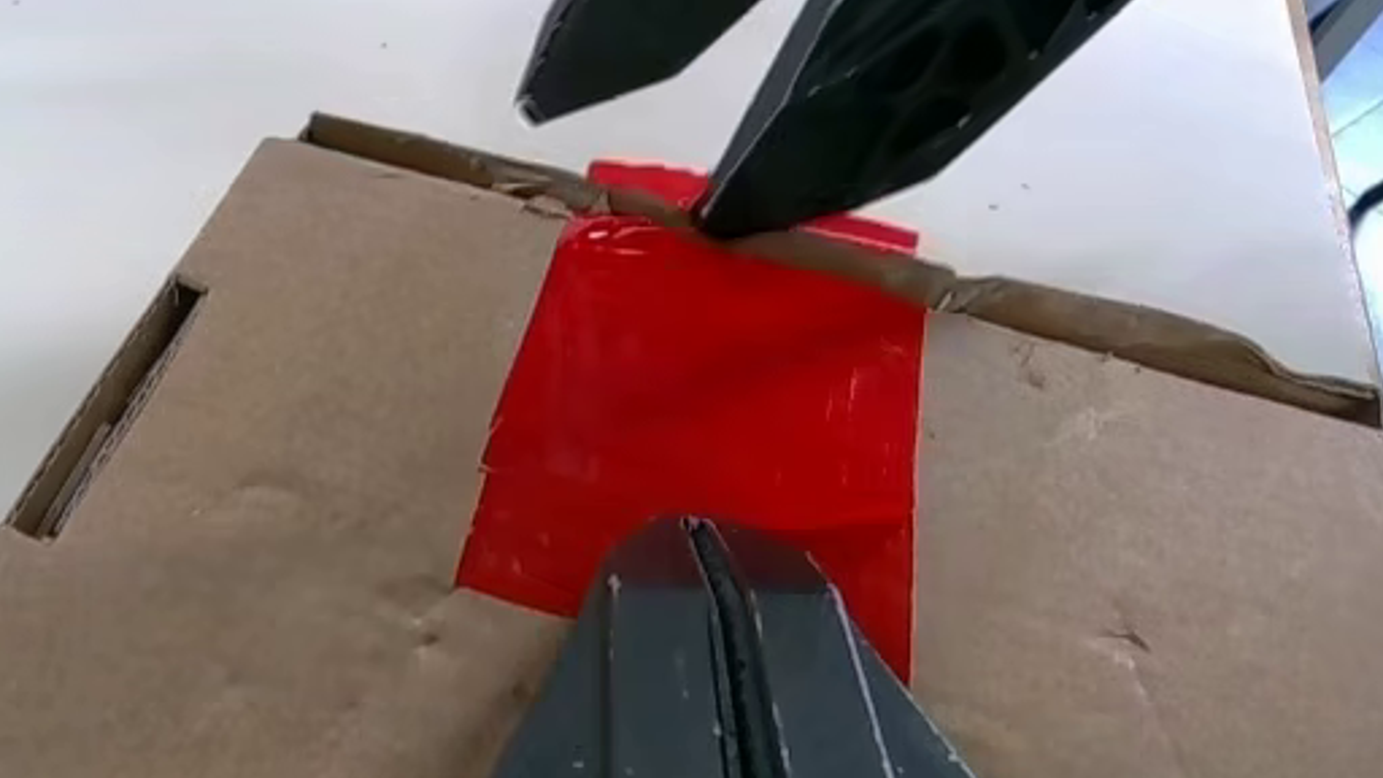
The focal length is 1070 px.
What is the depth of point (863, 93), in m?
0.12
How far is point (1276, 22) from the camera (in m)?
0.31
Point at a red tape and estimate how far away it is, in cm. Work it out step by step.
Position in the image: (695, 376)
Edges: (501, 397), (914, 479)
Size in the image = sqrt((914 - 501)^2 + (479 - 397)^2) = 421 px
Physical size ≈ 4.4 cm
Depth = focal length * physical size / size in the image = 1070 * 4.4 / 421 = 11.2 cm
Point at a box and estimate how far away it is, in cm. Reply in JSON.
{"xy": [193, 736], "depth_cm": 8.9}
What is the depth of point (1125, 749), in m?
0.10
